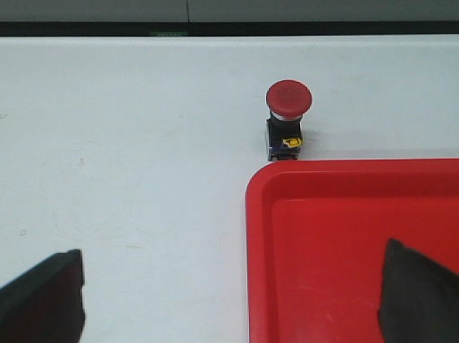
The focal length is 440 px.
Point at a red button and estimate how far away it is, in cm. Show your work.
Position in the image: (288, 98)
Endpoints: (266, 99), (312, 99)
Size in pixels = 312 - 266 = 46 px
Physical size ≈ 3.8 cm
Distance = focal length × physical size / size in pixels = 440 × 3.8 / 46 = 36.3 cm
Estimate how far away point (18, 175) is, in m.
0.422
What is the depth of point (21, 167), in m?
0.427
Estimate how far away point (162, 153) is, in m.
0.435
